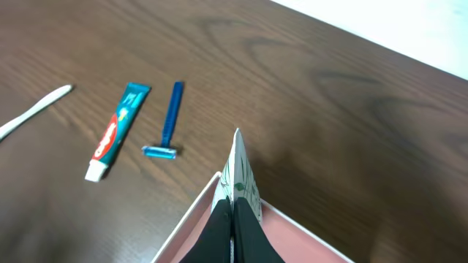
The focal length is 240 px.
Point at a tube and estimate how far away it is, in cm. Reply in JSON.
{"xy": [137, 90], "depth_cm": 34.2}
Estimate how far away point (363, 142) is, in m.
0.315
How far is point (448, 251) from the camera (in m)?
0.269
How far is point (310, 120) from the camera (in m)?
0.328
